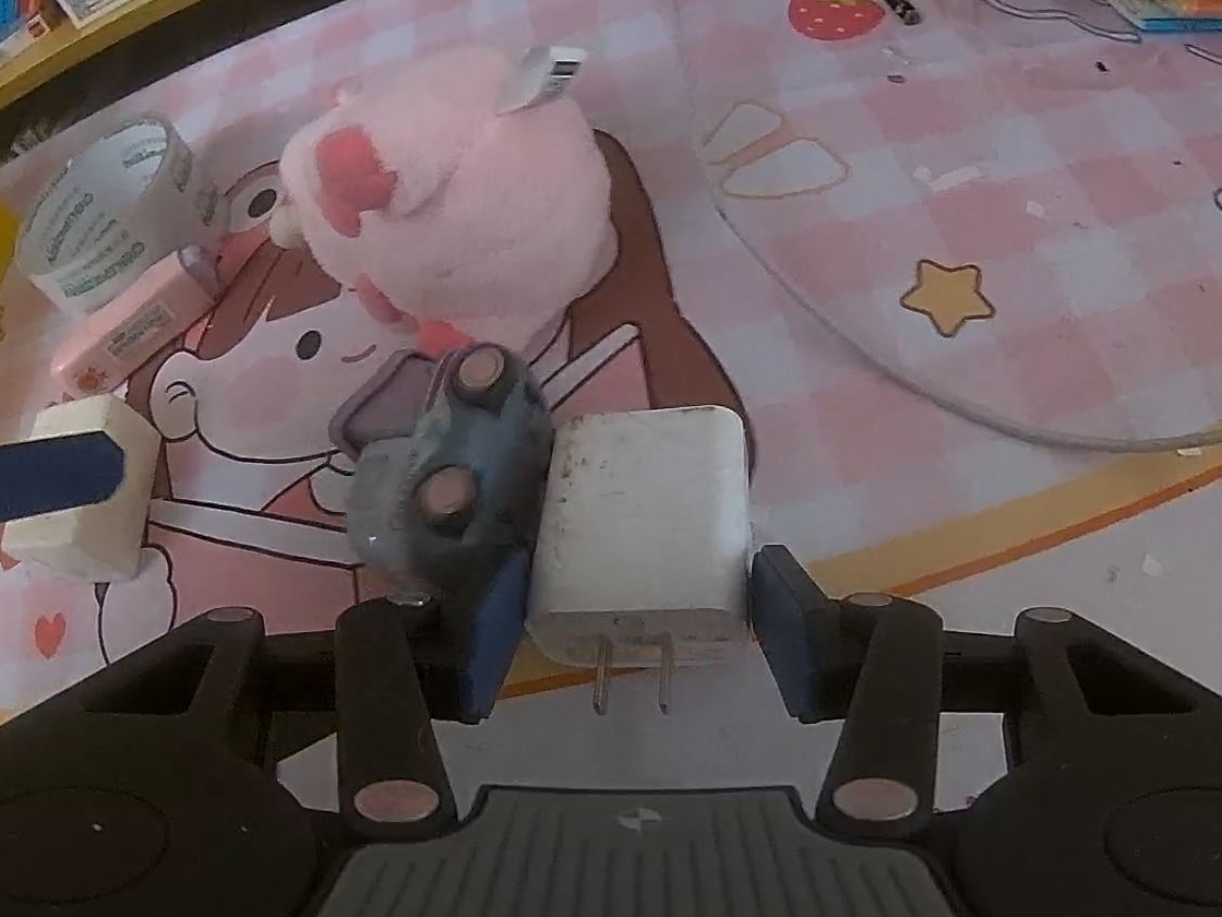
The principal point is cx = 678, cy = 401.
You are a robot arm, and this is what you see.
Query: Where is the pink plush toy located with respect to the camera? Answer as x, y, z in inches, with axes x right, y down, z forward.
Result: -1.6, -1.4, 7.2
